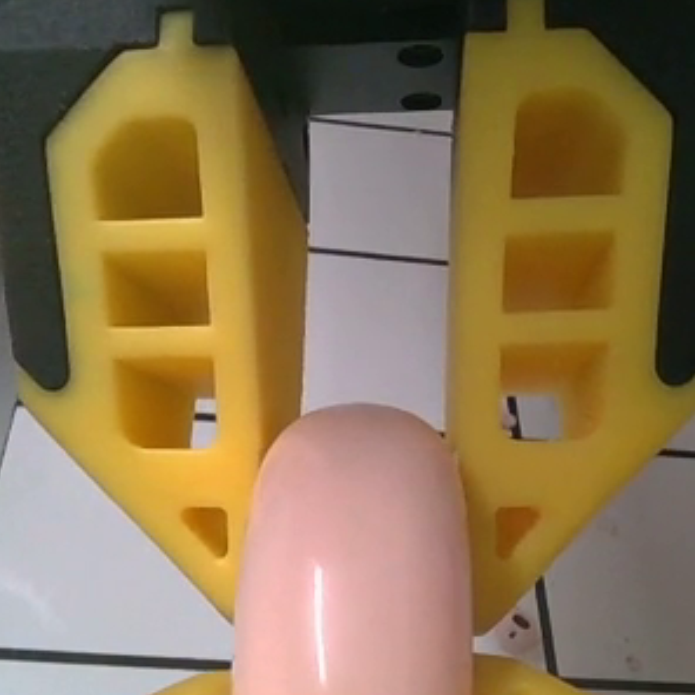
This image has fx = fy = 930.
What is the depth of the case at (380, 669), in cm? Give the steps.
Physical size ≈ 2.0 cm
Edges: (233, 669), (473, 669)
Size in pixels = 473 − 233 = 240 px
Depth = focal length × physical size ÷ size in pixels = 930 × 2.0 ÷ 240 = 7.8 cm
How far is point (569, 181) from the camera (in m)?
0.096
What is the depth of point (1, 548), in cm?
31.8
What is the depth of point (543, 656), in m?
0.320
